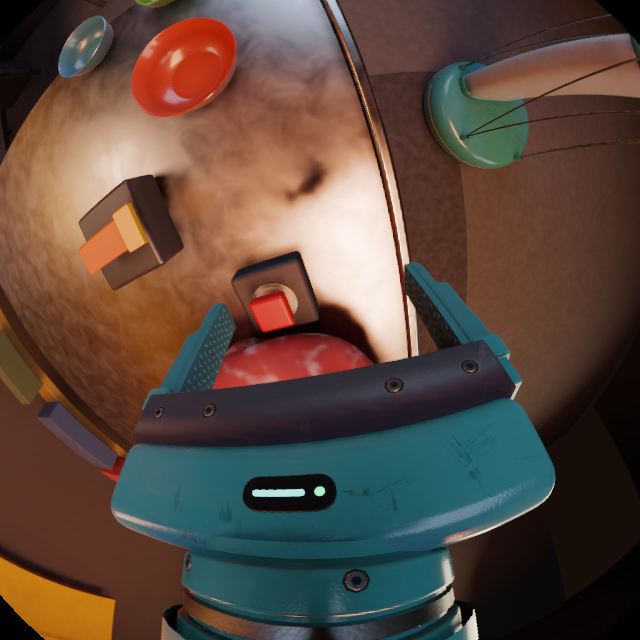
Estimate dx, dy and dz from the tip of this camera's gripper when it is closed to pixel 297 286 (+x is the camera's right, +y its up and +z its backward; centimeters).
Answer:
(-2.9, 3.4, -20.9)

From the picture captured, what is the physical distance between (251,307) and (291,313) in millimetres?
56

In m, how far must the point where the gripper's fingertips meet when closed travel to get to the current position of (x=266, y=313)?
0.20

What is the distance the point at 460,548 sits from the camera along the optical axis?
7.281 feet

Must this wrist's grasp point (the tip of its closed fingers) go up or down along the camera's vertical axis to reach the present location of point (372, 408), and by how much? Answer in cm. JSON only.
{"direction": "down", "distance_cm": 3.4}

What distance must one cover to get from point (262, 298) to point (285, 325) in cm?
5.0

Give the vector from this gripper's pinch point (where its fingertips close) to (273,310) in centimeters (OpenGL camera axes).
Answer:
(-5.9, -0.1, -18.8)

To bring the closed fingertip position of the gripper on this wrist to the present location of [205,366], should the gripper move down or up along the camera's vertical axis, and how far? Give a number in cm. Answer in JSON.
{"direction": "down", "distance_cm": 3.7}

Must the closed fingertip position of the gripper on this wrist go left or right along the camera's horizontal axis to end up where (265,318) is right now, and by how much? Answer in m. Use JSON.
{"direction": "left", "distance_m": 0.072}

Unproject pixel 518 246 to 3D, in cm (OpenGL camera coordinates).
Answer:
(124.3, 46.0, -120.6)

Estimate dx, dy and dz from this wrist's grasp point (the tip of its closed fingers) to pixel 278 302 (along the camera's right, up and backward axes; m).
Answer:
(-0.051, 0.009, -0.181)

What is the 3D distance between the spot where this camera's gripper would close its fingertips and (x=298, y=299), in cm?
22.4

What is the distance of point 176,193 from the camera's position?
12.28 inches

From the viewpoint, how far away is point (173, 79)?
200mm

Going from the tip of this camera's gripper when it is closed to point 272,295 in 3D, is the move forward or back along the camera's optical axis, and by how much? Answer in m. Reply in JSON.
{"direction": "forward", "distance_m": 0.182}

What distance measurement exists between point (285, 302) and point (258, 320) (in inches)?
1.91

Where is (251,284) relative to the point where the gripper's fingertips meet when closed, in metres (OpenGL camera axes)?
(-0.096, 0.037, -0.205)

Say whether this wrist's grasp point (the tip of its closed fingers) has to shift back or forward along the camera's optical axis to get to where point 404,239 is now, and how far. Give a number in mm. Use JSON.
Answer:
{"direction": "forward", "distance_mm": 188}

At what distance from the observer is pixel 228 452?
52 mm

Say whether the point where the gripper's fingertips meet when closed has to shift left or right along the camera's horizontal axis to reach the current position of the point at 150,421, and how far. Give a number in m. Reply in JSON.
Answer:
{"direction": "left", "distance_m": 0.050}
